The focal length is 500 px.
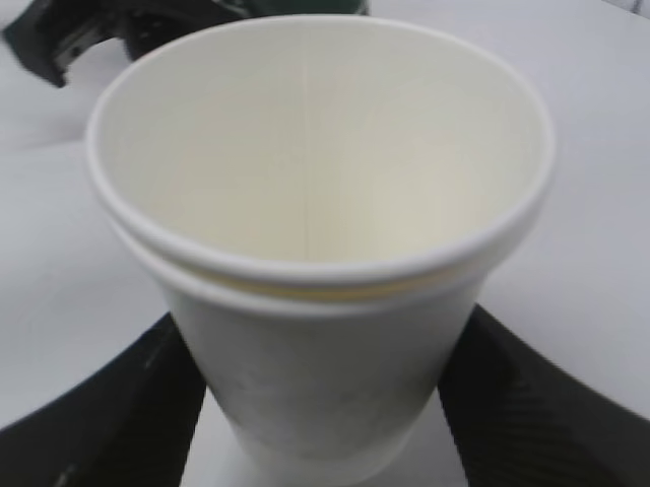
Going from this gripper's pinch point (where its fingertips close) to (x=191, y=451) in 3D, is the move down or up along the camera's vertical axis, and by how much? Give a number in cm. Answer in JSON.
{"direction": "down", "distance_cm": 4.0}

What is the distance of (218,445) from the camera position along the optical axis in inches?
5.73

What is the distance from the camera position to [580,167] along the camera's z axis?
0.258 meters

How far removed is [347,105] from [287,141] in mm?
16

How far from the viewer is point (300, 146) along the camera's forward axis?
0.386 feet

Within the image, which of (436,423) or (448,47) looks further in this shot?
(436,423)

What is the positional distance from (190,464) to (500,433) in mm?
94

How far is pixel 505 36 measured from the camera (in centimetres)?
40.9

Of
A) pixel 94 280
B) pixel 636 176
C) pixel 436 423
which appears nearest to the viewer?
pixel 436 423

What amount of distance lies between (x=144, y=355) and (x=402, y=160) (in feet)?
0.217

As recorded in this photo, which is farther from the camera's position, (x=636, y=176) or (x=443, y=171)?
(x=636, y=176)

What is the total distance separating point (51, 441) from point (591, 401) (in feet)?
0.252

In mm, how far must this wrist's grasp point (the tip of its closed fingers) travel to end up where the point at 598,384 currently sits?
105

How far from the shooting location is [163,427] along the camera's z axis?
0.297 ft

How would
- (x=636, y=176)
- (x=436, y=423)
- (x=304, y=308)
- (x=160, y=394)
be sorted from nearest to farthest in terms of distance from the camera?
(x=304, y=308) → (x=160, y=394) → (x=436, y=423) → (x=636, y=176)

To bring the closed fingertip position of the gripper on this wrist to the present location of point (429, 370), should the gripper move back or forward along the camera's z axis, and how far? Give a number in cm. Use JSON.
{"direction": "back", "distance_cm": 2.6}

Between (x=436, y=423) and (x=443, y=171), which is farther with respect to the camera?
(x=436, y=423)

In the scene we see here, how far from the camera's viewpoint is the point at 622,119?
0.299 meters

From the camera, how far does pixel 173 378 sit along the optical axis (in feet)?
0.312

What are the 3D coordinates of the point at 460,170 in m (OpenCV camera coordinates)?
(0.027, -0.011, 0.100)

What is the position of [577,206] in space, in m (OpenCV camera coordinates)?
(0.117, -0.009, 0.234)

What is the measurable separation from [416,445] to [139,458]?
0.312 ft

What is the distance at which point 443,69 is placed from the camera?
96 mm

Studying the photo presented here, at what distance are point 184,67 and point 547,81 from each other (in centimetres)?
30.9

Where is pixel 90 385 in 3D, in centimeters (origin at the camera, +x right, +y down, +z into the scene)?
(-3.8, 2.6, 8.1)

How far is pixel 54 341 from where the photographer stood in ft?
0.571

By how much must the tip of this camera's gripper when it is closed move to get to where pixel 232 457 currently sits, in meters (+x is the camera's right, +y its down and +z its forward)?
(-0.026, 0.041, 0.022)
